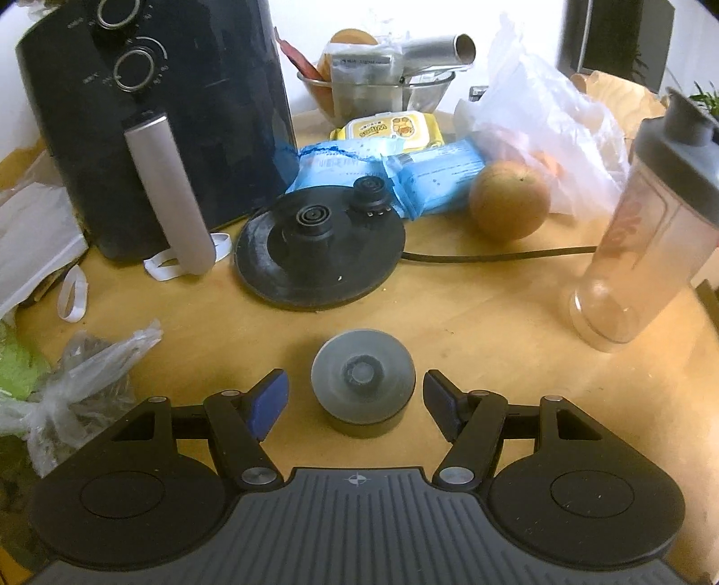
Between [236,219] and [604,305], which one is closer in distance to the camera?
[604,305]

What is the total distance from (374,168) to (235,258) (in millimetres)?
152

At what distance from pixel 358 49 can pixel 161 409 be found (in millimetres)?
343

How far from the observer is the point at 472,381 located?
0.207m

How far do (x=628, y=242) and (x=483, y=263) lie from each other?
12.6cm

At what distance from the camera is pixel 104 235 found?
0.235m

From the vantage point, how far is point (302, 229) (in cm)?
25.1

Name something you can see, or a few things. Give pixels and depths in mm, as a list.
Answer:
- worktop (494, 324): 231 mm

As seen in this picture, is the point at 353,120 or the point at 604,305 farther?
the point at 353,120

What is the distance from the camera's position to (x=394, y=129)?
328mm

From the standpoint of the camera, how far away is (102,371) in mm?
176

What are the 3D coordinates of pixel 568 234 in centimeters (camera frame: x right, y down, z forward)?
(20.7, -7.0, 28.9)

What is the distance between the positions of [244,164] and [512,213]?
22.9 centimetres

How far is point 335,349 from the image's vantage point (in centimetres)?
18.1

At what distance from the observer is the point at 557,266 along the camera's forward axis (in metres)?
0.263

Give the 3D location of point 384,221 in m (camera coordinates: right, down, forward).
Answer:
(0.017, -0.068, 0.270)

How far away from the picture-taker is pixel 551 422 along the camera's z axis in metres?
0.076

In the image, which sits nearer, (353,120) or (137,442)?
(137,442)
